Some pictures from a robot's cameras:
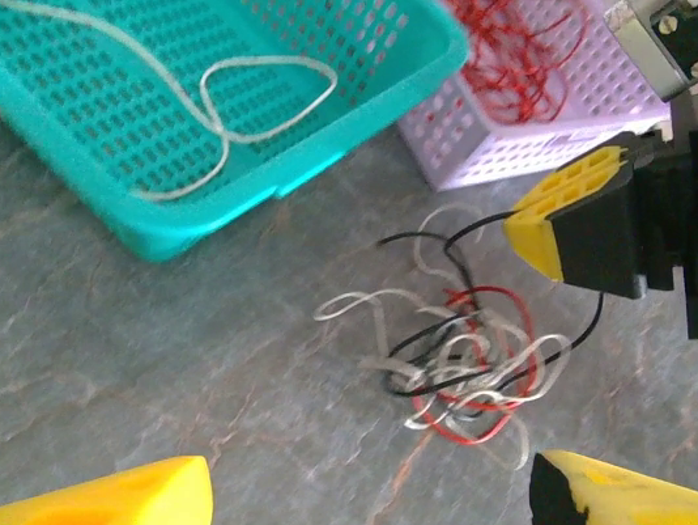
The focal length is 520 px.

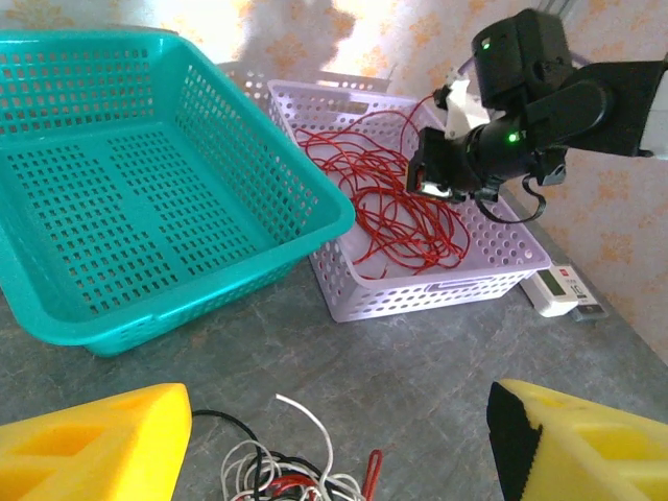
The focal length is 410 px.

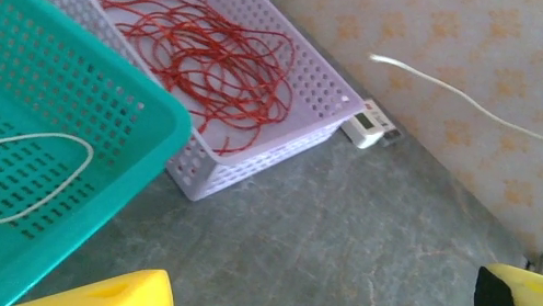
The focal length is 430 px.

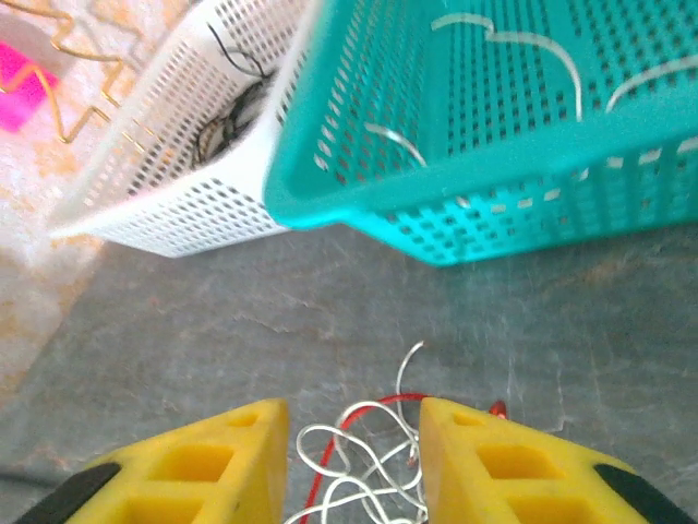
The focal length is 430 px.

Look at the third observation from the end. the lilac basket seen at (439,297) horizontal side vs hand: right
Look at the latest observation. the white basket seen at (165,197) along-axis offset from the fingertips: 18.2 cm
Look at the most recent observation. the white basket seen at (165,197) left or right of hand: left
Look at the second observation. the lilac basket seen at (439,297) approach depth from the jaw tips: 30.8 cm
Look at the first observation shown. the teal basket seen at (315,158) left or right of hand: left
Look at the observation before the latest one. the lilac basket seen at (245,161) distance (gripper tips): 30.9 cm
